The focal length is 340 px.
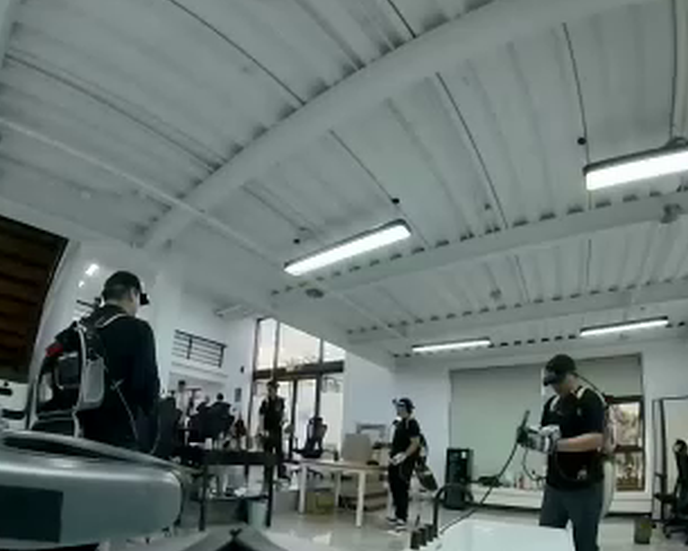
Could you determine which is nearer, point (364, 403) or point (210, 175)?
point (210, 175)

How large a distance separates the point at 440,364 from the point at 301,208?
418.6cm

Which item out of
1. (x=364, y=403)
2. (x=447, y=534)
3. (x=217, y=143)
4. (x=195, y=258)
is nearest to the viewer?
(x=447, y=534)

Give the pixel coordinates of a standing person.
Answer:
[576, 473]

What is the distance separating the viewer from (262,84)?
193.2 centimetres

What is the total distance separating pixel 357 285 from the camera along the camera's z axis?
149.36 inches

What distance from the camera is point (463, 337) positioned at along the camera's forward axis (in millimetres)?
5109

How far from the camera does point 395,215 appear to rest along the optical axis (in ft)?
9.980

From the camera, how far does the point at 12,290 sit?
257.7 centimetres

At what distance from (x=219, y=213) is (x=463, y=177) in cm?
196.1

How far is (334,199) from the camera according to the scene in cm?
287.6

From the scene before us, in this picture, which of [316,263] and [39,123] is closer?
[39,123]

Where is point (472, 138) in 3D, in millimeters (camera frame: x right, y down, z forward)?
(841, -895, 2310)

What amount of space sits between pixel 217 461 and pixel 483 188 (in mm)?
3267

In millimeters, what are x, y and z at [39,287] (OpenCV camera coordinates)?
(-3215, -85, 2802)

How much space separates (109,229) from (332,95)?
2.266m

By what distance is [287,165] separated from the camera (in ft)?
8.281

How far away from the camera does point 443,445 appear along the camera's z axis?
5428 millimetres
